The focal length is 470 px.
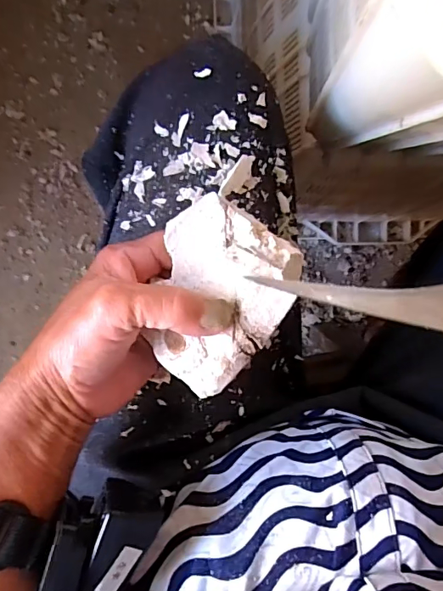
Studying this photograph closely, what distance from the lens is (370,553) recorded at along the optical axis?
23.8cm

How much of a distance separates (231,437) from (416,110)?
0.726 ft

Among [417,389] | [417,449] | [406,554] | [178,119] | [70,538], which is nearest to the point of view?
[70,538]

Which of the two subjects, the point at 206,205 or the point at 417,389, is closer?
the point at 206,205

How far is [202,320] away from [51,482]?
110 millimetres

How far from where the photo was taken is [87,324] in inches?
8.61

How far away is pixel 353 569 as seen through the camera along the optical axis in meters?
0.238

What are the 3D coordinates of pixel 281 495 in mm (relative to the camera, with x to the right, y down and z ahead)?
(33, 111, 264)

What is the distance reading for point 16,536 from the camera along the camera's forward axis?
0.214 metres

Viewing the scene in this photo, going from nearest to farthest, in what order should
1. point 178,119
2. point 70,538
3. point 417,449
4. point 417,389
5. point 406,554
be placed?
point 70,538, point 406,554, point 178,119, point 417,449, point 417,389

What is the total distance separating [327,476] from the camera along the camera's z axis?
0.883 ft

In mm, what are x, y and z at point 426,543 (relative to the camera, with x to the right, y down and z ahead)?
(105, 127, 242)

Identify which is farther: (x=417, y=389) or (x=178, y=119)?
(x=417, y=389)

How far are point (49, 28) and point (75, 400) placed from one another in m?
0.619

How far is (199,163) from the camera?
0.269 meters

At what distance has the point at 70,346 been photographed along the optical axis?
0.728ft

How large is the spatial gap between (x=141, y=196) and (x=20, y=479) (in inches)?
6.44

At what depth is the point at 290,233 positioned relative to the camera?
0.316m

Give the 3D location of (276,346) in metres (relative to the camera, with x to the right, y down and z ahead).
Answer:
(0.040, 0.037, 0.343)

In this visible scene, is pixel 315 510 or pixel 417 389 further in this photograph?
pixel 417 389

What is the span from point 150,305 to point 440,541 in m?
0.196

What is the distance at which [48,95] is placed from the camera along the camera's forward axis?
2.160 feet
